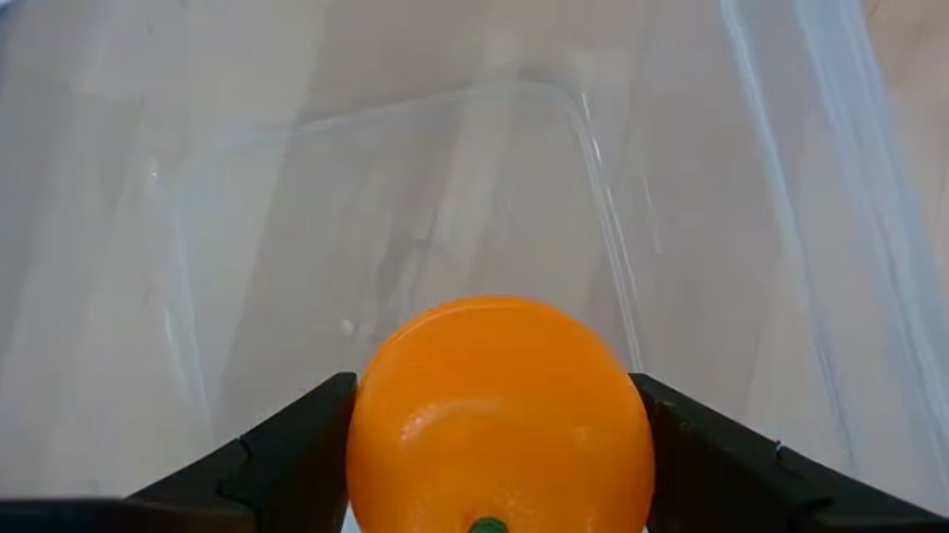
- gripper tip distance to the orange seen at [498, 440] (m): 0.032
